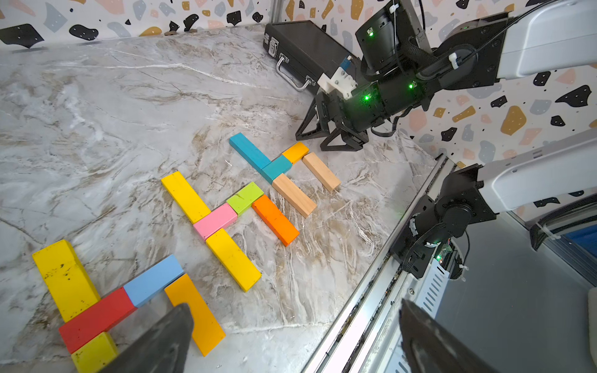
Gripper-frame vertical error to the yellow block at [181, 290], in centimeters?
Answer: Down by 13.2 centimeters.
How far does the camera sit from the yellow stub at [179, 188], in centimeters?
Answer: 32.7 centimeters.
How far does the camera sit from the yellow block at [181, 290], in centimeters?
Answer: 26.3 centimeters.
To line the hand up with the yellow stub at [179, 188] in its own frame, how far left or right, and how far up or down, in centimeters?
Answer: Left by 18.1 centimeters; down by 5.3 centimeters.
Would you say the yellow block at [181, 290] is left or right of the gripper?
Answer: Left.
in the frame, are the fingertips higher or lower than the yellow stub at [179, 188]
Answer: Lower.
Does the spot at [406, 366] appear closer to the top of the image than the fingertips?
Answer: No.
